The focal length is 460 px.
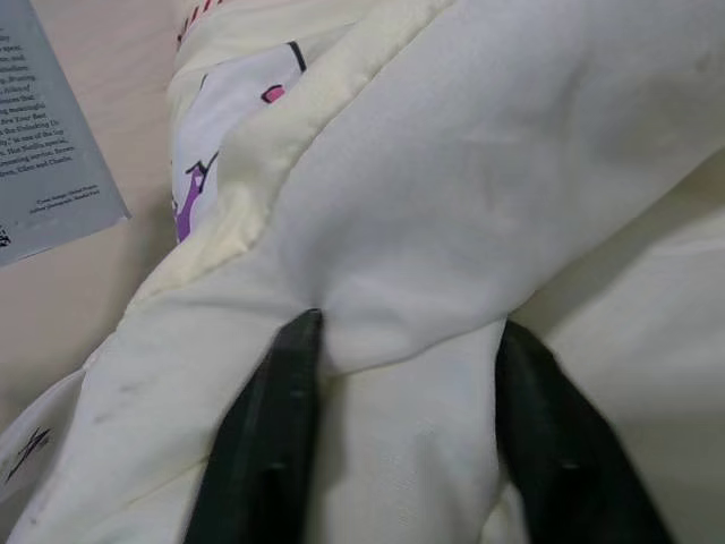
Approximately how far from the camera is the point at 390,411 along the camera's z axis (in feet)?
0.296

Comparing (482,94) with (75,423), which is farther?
(75,423)

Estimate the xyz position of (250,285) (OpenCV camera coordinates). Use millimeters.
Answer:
(-27, 5, 111)

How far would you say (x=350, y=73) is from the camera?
0.328 feet

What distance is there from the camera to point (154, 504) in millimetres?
84

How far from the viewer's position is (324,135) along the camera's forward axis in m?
0.093

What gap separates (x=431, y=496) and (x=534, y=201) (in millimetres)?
56

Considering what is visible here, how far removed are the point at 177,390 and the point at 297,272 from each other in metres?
0.036

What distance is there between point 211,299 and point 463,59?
79 mm

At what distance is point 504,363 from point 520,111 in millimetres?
47

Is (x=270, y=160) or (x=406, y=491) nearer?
(x=406, y=491)

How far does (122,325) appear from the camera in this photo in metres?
0.122

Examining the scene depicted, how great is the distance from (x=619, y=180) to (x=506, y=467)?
57mm

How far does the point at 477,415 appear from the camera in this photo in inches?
3.38

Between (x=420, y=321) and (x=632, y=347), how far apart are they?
0.049 m

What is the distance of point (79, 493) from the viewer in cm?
9.0

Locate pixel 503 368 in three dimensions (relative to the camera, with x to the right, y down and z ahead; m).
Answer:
(0.028, 0.021, 0.091)

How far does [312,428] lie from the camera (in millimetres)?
83

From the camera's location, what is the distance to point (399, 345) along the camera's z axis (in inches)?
3.74

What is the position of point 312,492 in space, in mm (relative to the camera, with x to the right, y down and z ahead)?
(-9, 39, 80)
